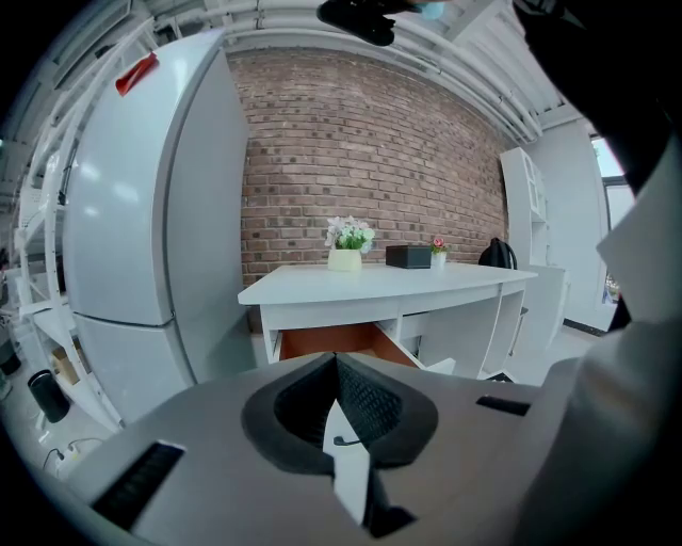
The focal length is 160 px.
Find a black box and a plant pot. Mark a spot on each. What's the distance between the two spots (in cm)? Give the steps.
Black box: at (406, 256), depth: about 62.4 cm
Plant pot: at (342, 260), depth: about 56.2 cm
Difference across the image: about 26.2 cm
Depth difference = 62.4 - 56.2 = 6.2 cm
Straight-line distance = sqrt(difference across the image^2 + depth difference^2) = sqrt(26.2^2 + 6.2^2) = 26.9 cm
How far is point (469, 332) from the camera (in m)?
0.650
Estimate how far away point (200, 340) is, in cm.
34.4
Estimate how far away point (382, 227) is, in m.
0.920
